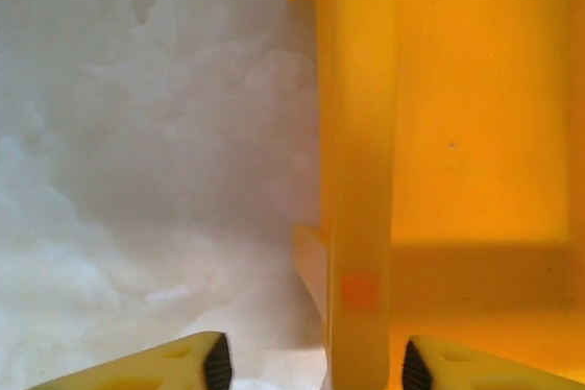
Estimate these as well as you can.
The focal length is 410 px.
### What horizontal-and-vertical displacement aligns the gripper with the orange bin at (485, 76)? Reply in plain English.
2.5 in to the right and 1.9 in up in the end effector's frame.

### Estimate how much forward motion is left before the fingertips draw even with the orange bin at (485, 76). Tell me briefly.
3.6 in ahead.

